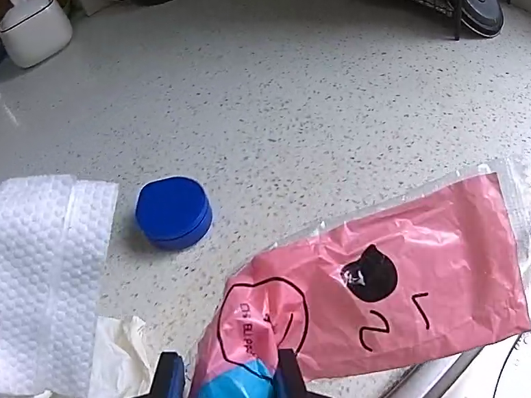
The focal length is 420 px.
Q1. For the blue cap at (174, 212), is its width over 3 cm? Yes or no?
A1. yes

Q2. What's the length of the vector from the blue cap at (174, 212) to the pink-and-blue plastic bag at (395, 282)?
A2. 15.8 cm

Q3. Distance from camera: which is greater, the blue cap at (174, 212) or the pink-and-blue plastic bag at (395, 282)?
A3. the blue cap

